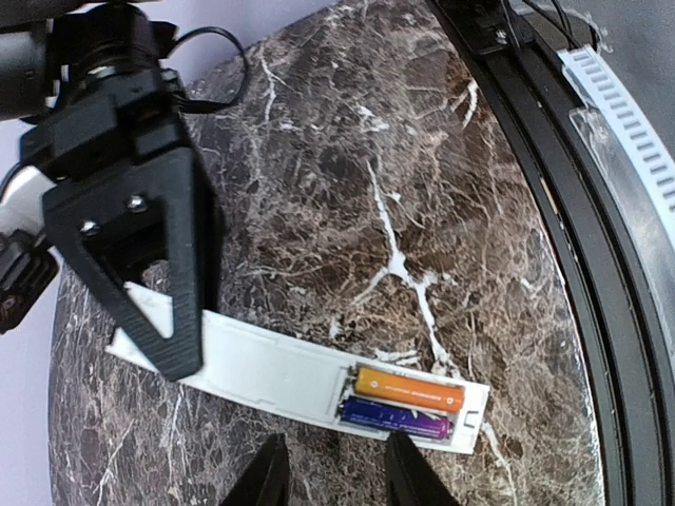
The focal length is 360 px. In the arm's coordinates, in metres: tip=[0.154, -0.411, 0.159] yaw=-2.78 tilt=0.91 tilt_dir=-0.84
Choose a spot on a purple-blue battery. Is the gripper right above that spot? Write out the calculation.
Purple-blue battery: pixel (360, 411)
Going straight down, the gripper lands at: (375, 435)
Gap right in the picture ≈ -0.004 m
Gap up in the picture ≈ 0.009 m
Picture right, in the arm's axes = (cos(yaw), sin(yaw)) = (cos(-2.78), sin(-2.78)) = (-0.935, -0.354)
Picture up, in the arm's axes = (-sin(yaw), cos(yaw)) = (0.354, -0.935)
Move = gap right × picture right + gap up × picture up = -0.004 × (-0.935, -0.354) + 0.009 × (0.354, -0.935) = (0.007, -0.007) m
New position = tip + move = (0.154, -0.411) + (0.007, -0.007) = (0.161, -0.418) m
Length of the move = √(0.007² + (-0.007)²) = 0.010 m
Lined up (within 0.02 m)? 0.010 < 0.02, so yes
